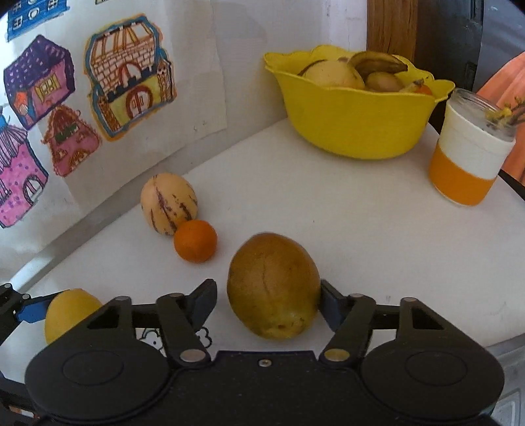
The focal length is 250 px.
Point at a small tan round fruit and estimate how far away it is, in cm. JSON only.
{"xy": [274, 283], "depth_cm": 11.9}
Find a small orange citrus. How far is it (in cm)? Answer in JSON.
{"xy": [196, 237], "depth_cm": 17.3}
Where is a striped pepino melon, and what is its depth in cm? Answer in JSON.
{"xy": [168, 200], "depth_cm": 17.8}
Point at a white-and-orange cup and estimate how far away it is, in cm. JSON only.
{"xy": [465, 166], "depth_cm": 16.9}
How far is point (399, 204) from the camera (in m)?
0.21
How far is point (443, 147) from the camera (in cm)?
18.9
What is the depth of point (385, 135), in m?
0.20
